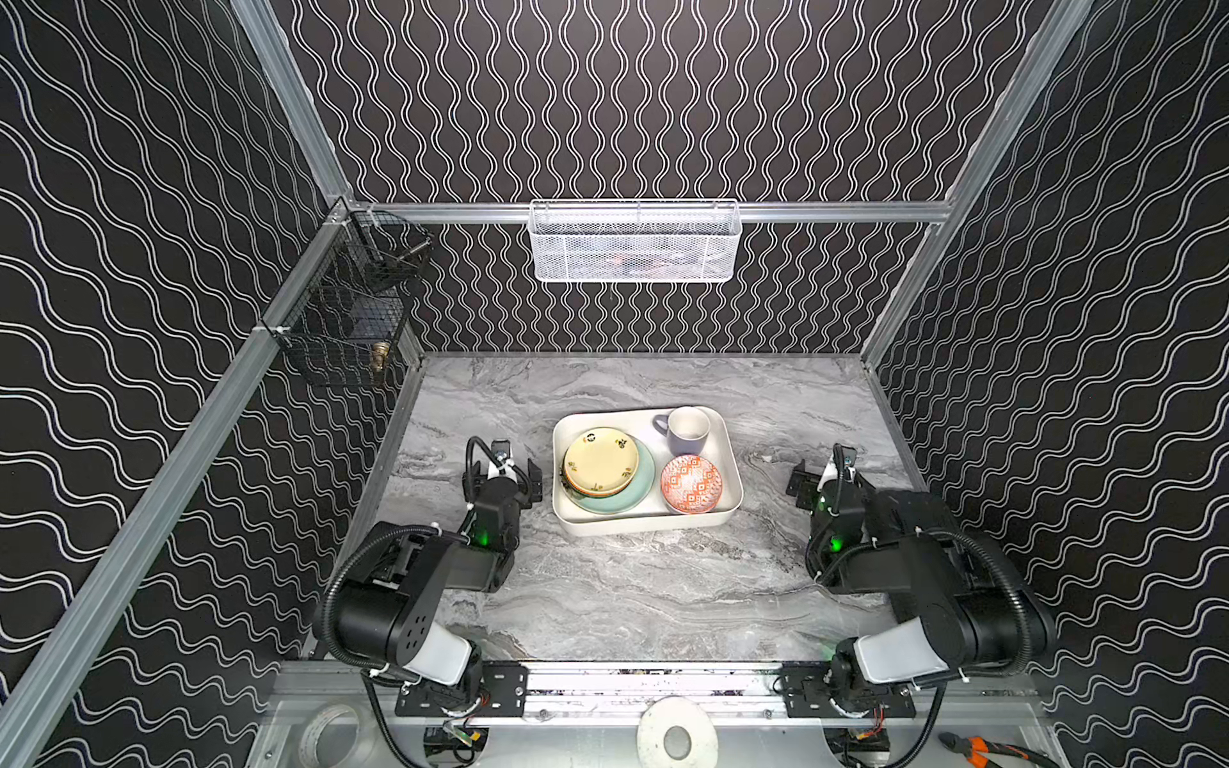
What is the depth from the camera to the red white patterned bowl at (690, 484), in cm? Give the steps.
True size ≈ 11.7 cm
Opposite edges: (669, 462), (712, 505)
Size in the image = sqrt((712 - 669)^2 + (505 - 462)^2) = 61 px
Focal length ≈ 480 px
Distance = focal length * true size / size in the image = 480 * 11.7 / 61 = 92.1 cm
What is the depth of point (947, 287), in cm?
97.9
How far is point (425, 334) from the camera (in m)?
1.223
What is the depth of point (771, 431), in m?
1.083
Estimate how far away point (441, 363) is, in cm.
121.8
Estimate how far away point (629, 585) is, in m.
0.866
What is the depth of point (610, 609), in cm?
84.3
